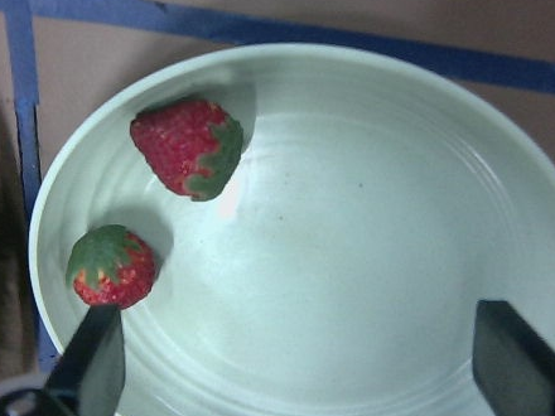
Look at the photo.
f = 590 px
1. If the end effector travels 100 millimetres straight along where it's pointed, does it stop short of the plate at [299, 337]?
No.
2. Which vertical adjustment, up or down in the camera picture, aims the jaws straight at the plate?
Down.
3. how much further does the gripper need to advance to be level with the strawberry at [189, 140]
Report lengths in millimetres. No need to be exact. Don't use digits.
Twenty-seven millimetres.
